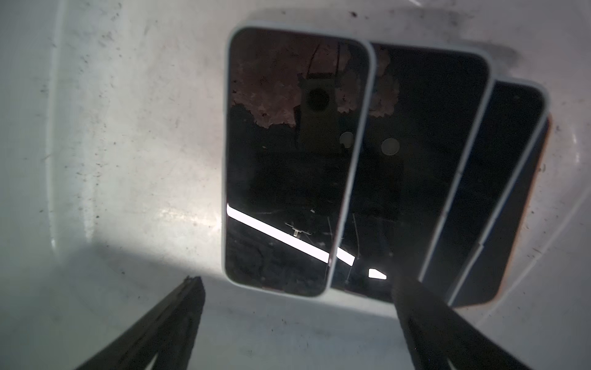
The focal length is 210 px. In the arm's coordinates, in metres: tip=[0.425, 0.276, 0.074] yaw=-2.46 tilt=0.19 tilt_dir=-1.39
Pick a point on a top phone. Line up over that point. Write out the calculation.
Top phone: pixel (294, 160)
Where the gripper would land: (290, 238)
Gap right in the image ≈ 0.002 m
Gap up in the image ≈ 0.049 m
Image right, in the arm's axes = (cos(yaw), sin(yaw)) = (cos(-2.46), sin(-2.46)) = (-0.777, -0.630)
Image up, in the arm's axes = (-sin(yaw), cos(yaw)) = (0.630, -0.777)
Move = gap right * image right + gap up * image up = 0.002 * (-0.777, -0.630) + 0.049 * (0.630, -0.777) = (0.029, -0.039) m
Goal = tip + move = (0.425, 0.276) + (0.029, -0.039) = (0.454, 0.237) m
Length of the move = sqrt(0.029^2 + (-0.039)^2) = 0.049 m
Lined up to begin with (within 0.02 m)? 0.049 >= 0.02, so no
